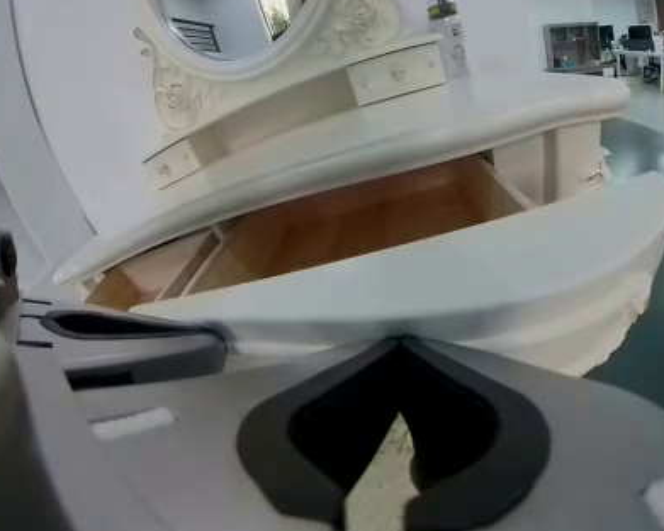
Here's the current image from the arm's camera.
1. Estimate how far from the lens the curved worktop at (x=377, y=148) is. Report lengths in centimetres. Roughly is fine.
18
2. Estimate how far from the lens point (x=564, y=182) is. Report lengths in centimetres. Roughly is fine.
19
3. Estimate how far from the lens point (x=425, y=187) is. Report lengths in centimetres. Roughly is fine.
35
4. Estimate how far from the lens point (x=399, y=290) is. Report lengths in centimetres. Roughly is fine.
12
5. Estimate how far from the lens point (x=376, y=83) is. Report lengths in centimetres. Roughly is fine.
37
6. Estimate how far from the lens point (x=199, y=262) is. Report lengths in centimetres. Roughly is fine.
32
7. If I'm looking through this camera, how far away is point (x=540, y=277)? Report lengths in centimetres. Roughly is fine.
9
8. Tell me the distance from the camera to point (x=547, y=255). Report lengths in centimetres. Roughly is fine.
9
